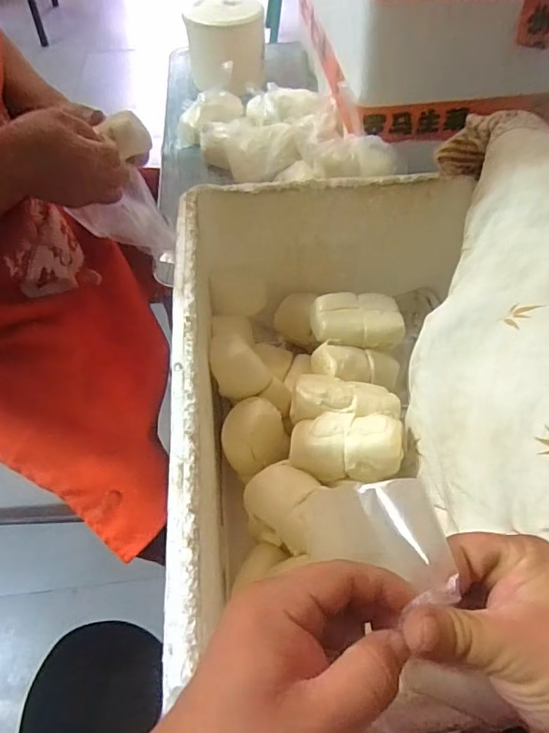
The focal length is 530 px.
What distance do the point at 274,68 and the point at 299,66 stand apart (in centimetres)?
5.6

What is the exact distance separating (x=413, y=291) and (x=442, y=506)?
0.995 feet

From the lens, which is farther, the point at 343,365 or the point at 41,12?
the point at 41,12

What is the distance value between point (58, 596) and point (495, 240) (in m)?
0.893

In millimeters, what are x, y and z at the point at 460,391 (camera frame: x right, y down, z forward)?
(157, 21, 438)

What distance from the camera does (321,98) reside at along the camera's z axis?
833mm

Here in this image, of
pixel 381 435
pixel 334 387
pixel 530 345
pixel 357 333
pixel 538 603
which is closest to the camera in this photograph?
pixel 538 603

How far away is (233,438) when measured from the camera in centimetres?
51.6

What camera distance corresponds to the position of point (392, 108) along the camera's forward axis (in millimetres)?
753

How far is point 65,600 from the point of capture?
92.6cm

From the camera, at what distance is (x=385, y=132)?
30.20 inches

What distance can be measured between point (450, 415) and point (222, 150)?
58.9 centimetres

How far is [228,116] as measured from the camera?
909 millimetres

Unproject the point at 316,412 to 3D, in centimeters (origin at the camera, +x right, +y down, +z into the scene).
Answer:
(4.1, 4.6, 51.8)

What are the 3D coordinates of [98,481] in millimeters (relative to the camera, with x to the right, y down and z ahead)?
(-189, 124, 576)

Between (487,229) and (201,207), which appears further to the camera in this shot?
(201,207)

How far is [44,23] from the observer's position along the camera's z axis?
7.687 feet

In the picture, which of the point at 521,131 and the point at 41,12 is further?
the point at 41,12

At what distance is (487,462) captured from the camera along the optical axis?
0.396 m

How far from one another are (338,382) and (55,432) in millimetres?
313

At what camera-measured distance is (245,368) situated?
21.48 inches

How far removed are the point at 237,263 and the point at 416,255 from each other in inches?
8.52

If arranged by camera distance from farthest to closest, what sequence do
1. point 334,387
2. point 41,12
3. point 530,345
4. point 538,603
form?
point 41,12 > point 334,387 > point 530,345 > point 538,603
